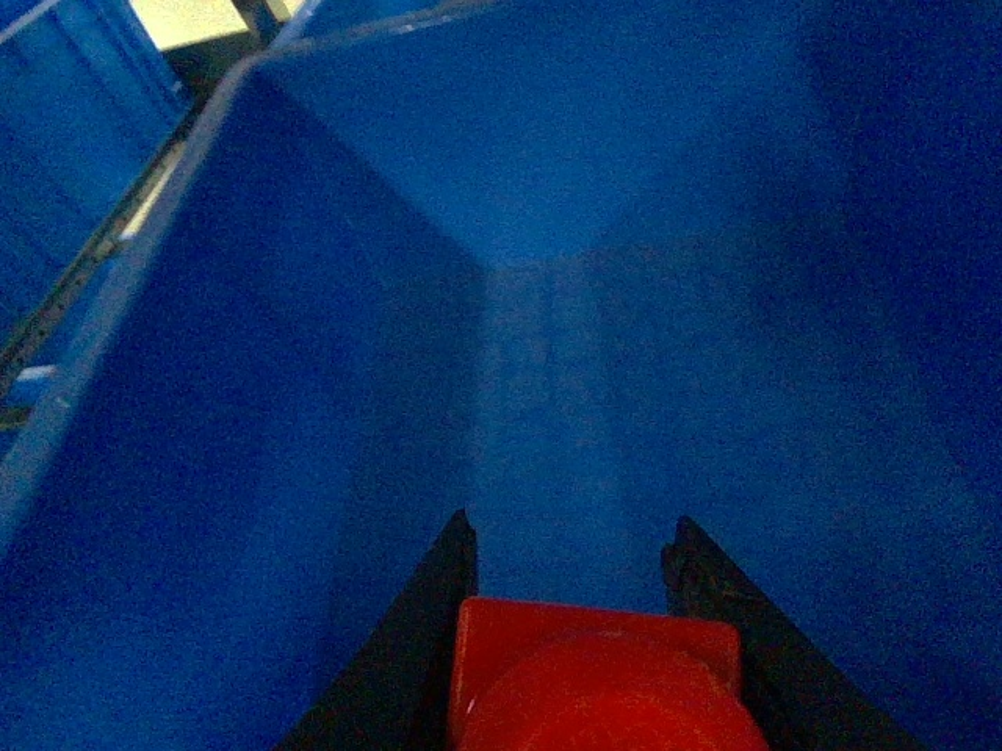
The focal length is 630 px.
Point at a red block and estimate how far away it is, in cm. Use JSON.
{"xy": [595, 675], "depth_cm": 6.5}
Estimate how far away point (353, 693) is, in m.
0.063
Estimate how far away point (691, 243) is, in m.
0.411
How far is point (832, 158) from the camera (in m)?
0.366
